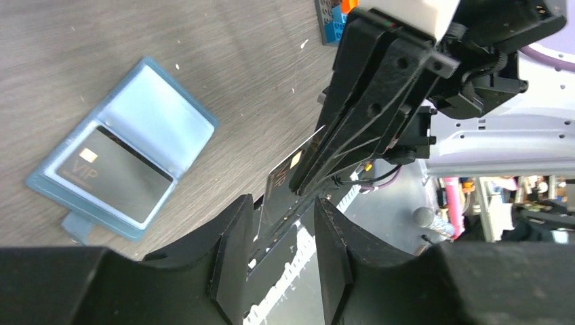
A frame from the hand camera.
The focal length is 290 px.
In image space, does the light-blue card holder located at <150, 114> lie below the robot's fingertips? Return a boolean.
False
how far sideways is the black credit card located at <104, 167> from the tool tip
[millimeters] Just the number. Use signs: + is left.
160
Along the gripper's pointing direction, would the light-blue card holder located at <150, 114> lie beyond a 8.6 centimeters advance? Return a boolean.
True
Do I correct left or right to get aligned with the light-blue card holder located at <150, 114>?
left
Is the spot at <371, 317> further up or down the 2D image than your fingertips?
Down
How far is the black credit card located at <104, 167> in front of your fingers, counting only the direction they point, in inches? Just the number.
3.3
